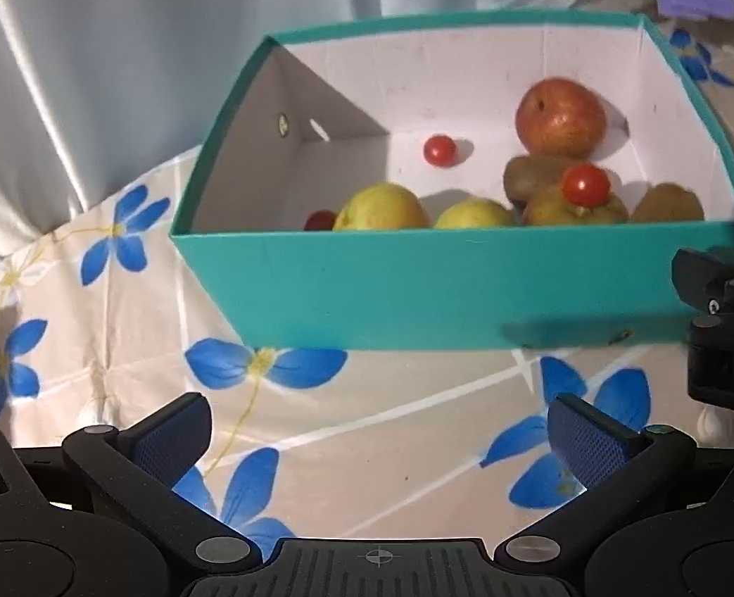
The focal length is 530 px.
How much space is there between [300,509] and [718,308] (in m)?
0.227

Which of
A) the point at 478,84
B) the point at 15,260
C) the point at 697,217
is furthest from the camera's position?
the point at 15,260

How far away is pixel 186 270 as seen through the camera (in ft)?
1.247

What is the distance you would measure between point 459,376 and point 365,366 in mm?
56

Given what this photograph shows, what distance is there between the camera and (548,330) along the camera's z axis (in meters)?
0.275

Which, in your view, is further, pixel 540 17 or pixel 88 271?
pixel 88 271

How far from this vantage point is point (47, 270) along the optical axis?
41.4cm

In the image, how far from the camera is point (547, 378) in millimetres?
285

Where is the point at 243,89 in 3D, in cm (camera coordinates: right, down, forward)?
(-8.4, -14.0, 32.8)

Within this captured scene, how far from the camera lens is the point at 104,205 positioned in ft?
1.467

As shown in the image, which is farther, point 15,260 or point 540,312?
point 15,260

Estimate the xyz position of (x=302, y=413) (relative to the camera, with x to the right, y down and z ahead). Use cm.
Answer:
(-3.7, 6.7, 30.1)

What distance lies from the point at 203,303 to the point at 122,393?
8.6 centimetres

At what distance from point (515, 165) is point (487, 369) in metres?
0.138

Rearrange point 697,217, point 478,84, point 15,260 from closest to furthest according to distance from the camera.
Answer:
point 697,217 < point 478,84 < point 15,260

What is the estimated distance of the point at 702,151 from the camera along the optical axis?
9.77 inches

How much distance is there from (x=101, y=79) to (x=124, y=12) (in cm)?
6.0

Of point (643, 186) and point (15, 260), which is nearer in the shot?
point (643, 186)

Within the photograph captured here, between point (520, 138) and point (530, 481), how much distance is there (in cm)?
24.1

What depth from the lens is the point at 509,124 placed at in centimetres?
40.2

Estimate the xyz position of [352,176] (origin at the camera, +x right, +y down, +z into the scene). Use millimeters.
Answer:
(-11, -96, 405)

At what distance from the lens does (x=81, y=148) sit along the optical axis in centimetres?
40.2

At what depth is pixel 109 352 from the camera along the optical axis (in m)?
0.351
